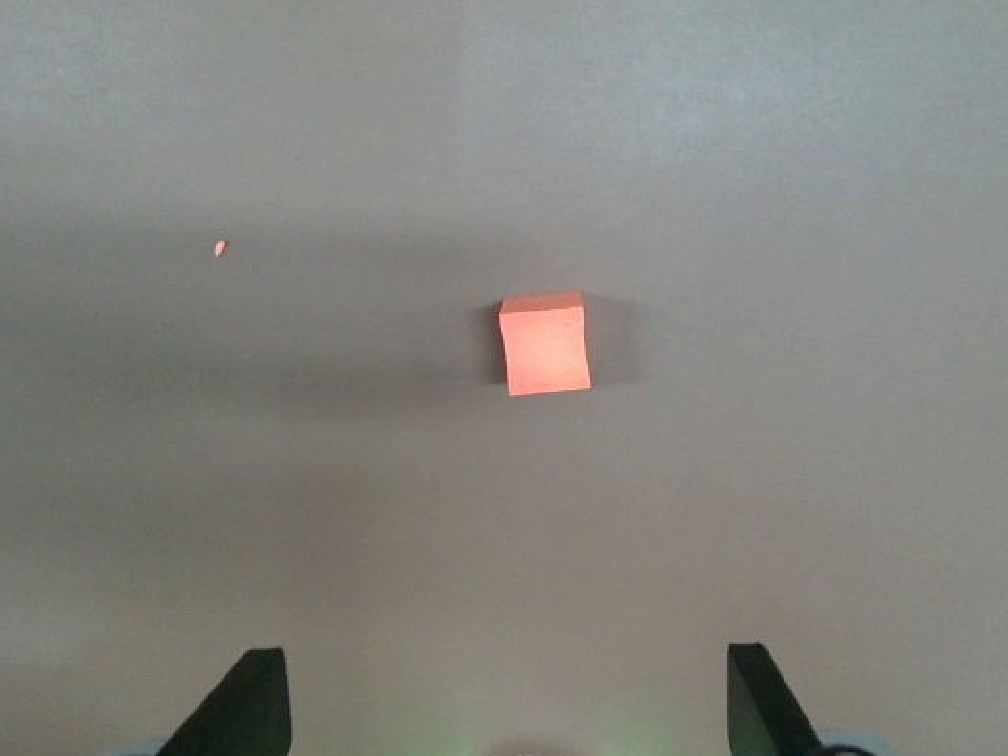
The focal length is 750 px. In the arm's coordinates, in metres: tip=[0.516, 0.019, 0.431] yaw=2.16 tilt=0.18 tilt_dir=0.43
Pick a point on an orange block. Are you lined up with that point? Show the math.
Orange block: pixel (542, 324)
Where the gripper would land: (552, 309)
Error right in the image ≈ -0.007 m
Error up in the image ≈ -0.010 m
Image right, in the arm's axes = (cos(yaw), sin(yaw)) = (cos(2.16), sin(2.16)) = (-0.556, 0.831)
Image up, in the arm's axes = (-sin(yaw), cos(yaw)) = (-0.831, -0.556)
Move = error right · image right + error up · image up = -0.007 · (-0.556, 0.831) + (-0.010) · (-0.831, -0.556) = (0.012, 0.000) m
Target = tip + move = (0.516, 0.019) + (0.012, 0.000) = (0.528, 0.019) m
Distance to move = √(0.012² + 0.000²) = 0.012 m
Lined up (within 0.02 m)? 0.012 < 0.02, so yes
